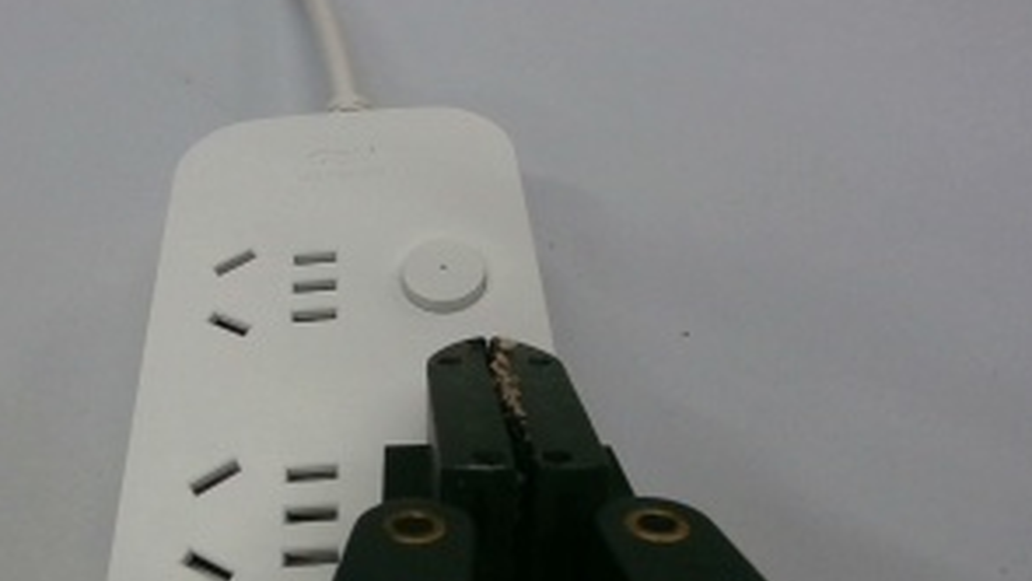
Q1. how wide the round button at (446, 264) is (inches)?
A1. I'd estimate 0.5 in.

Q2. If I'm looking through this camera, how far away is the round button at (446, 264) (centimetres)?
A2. Roughly 12.7 cm from the viewpoint.

